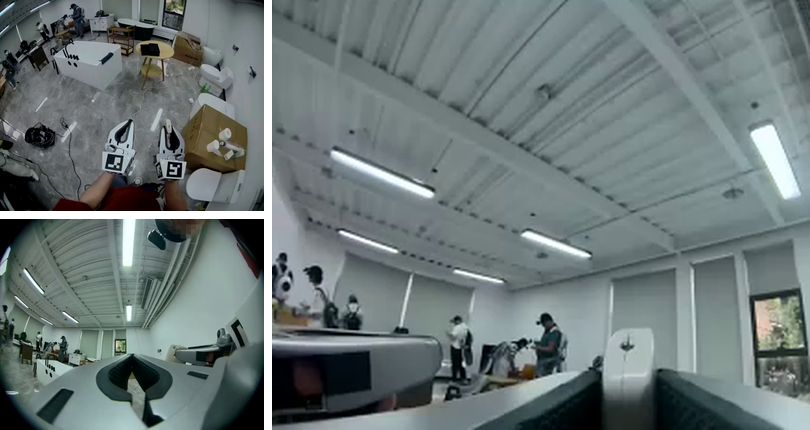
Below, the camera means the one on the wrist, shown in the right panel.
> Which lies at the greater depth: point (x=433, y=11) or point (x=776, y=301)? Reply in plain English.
Ranking point (x=433, y=11) and point (x=776, y=301) by depth, the farther comes out as point (x=776, y=301).
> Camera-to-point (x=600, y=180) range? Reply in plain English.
From the lens, point (x=600, y=180) is about 3.39 meters away.
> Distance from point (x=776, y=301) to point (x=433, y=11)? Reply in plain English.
As the crow flies, point (x=433, y=11) to point (x=776, y=301) is 5.17 meters.
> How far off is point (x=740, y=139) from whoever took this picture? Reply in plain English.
The z-distance from the camera to point (x=740, y=139) is 2.18 meters.
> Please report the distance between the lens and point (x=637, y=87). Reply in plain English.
Along the camera's viewing axis, point (x=637, y=87) is 2.10 meters out.
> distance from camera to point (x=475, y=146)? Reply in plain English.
The scene depth at point (x=475, y=146) is 2.92 meters.
